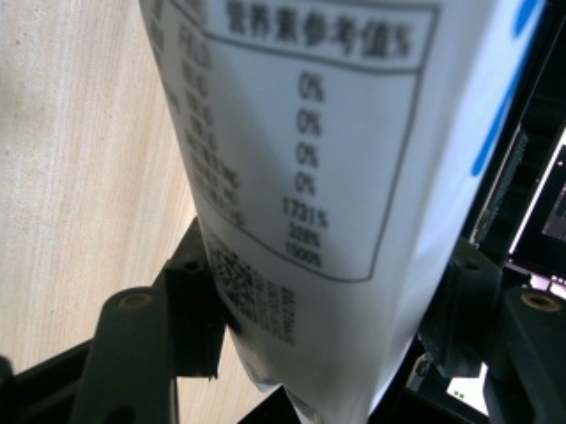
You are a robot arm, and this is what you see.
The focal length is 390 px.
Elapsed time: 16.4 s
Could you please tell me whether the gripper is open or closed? The gripper is open, with its fingers apart on either side of the white package.
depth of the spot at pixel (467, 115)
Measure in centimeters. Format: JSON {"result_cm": 4.1}
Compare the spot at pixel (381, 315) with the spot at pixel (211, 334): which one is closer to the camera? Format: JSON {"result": "spot at pixel (381, 315)"}
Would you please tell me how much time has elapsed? The elapsed time is 16.4 s.
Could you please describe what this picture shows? A white package printed with a nutrition table in Chinese and a square code sits between black gripper fingers, with a light wood-grain surface on the left and dark equipment on the right.
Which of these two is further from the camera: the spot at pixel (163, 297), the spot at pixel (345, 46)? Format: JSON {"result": "spot at pixel (163, 297)"}
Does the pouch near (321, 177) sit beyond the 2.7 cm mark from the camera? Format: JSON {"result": true}
